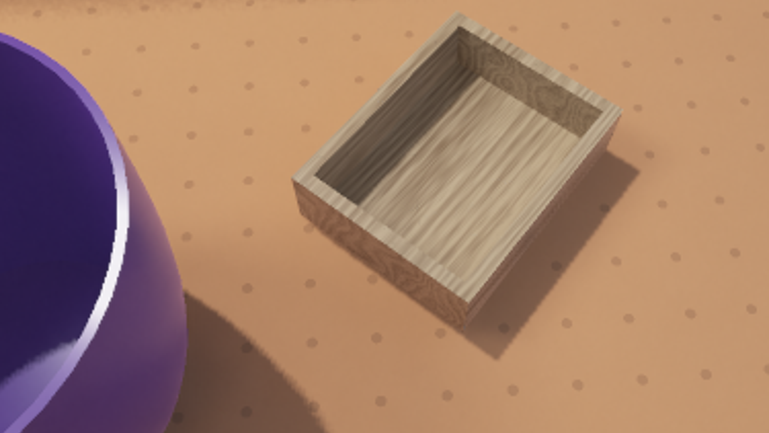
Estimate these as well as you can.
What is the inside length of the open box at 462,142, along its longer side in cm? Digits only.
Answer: 11
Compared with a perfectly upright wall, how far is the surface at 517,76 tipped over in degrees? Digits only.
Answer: 0
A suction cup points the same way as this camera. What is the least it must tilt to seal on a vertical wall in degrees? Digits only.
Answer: 62
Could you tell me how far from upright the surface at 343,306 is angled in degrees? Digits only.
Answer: 90
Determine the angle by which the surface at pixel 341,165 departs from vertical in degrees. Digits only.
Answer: 2
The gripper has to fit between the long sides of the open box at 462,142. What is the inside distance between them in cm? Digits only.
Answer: 8
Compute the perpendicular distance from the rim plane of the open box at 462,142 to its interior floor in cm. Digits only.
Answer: 3
